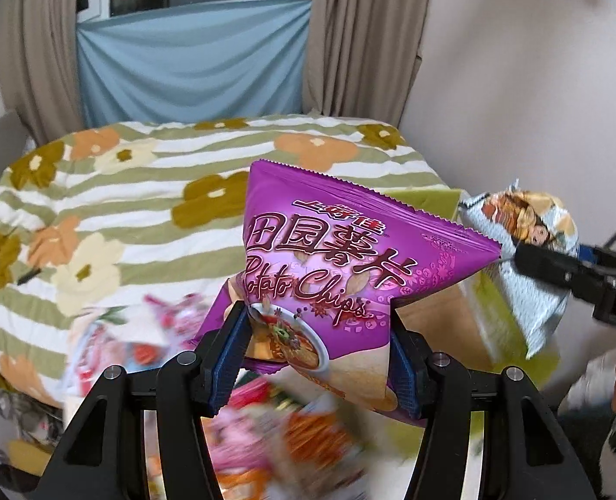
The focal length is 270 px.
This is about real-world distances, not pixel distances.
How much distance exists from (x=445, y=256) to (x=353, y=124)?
3.964 feet

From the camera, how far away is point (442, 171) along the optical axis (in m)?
1.056

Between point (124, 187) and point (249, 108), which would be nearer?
point (124, 187)

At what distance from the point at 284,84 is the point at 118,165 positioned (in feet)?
3.026

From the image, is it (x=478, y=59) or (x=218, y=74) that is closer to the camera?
(x=478, y=59)

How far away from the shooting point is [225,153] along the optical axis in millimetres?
844

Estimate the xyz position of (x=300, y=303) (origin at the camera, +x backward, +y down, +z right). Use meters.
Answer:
(-0.091, 0.018, -0.003)

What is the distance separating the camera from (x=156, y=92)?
3.384 feet

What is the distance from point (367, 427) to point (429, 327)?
195mm

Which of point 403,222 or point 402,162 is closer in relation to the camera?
point 403,222

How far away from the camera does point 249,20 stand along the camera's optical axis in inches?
34.87

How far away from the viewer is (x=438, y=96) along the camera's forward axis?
958 millimetres

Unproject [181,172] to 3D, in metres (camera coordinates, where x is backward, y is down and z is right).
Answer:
(-0.780, -0.250, -0.415)

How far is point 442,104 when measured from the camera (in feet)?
3.105

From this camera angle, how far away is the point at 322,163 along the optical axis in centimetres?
87.2

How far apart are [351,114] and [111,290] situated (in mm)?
1366

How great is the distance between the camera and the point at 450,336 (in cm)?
34.0

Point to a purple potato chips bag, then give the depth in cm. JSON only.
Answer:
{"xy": [350, 270], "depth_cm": 9.4}
